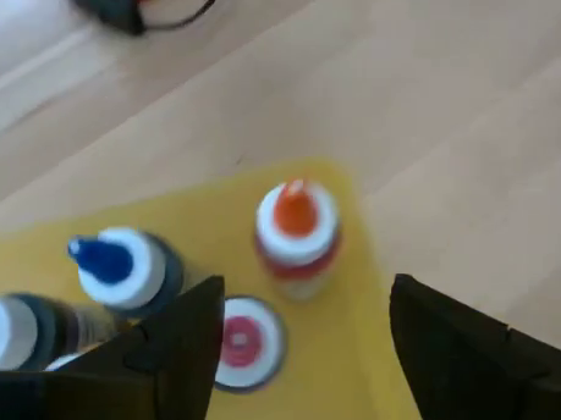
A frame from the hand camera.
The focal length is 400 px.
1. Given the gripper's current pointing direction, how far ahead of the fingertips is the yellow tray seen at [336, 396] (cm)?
6.7 centimetres
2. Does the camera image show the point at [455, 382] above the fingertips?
no
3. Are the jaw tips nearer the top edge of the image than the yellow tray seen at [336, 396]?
yes
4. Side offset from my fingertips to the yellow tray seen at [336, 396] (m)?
right: 0.031 metres
